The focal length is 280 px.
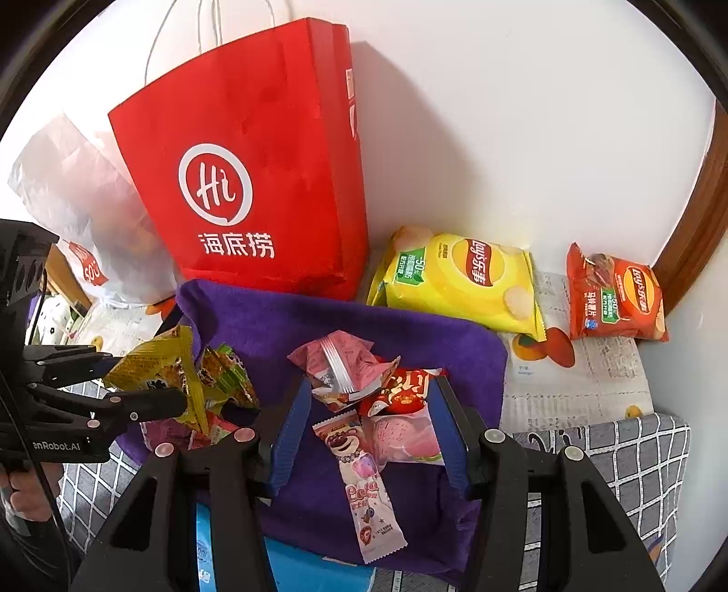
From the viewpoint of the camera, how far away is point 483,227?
0.309 m

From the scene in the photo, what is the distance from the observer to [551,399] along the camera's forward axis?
221 millimetres

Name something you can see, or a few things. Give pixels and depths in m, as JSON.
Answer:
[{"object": "purple cloth-lined tray", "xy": [455, 332], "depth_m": 0.242}]

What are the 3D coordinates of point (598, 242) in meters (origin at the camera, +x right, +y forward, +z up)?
(0.309, 0.279, 0.091)

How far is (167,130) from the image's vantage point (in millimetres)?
152

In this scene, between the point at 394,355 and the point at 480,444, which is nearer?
the point at 480,444

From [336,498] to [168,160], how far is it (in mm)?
317

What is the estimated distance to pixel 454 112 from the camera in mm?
213

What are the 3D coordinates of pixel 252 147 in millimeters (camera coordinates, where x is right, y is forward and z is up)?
(-85, 166, 118)

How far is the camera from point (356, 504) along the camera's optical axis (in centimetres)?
15.2

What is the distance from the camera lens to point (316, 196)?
0.635ft

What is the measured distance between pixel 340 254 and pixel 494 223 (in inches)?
7.69

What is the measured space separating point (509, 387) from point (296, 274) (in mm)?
228

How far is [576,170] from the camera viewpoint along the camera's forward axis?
220mm

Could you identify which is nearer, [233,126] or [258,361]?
[233,126]

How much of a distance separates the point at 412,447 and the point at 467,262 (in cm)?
19.1

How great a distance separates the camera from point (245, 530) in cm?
4.1

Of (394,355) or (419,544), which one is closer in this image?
(419,544)
